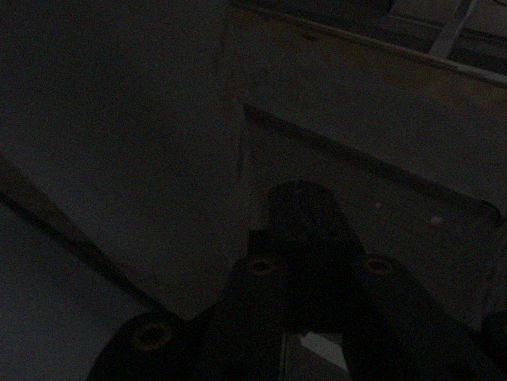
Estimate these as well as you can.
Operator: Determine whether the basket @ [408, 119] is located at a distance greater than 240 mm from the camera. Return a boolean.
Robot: false
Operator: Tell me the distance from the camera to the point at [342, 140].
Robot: I'd estimate 225 mm.
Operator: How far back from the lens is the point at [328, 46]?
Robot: Maybe 183 mm.
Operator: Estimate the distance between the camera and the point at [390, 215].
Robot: It's roughly 196 mm from the lens.
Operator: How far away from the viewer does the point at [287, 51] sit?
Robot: 200 mm or so.
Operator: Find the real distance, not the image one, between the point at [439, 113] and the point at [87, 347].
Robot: Just about 210 mm.
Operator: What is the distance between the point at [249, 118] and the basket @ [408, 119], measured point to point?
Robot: Just about 107 mm.
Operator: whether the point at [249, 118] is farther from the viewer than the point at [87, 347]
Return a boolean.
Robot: true
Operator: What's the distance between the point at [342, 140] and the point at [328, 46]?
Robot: About 64 mm, straight-line.
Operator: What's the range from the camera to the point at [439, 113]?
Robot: About 172 mm.
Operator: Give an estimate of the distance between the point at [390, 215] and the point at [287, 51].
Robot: The distance is about 112 mm.
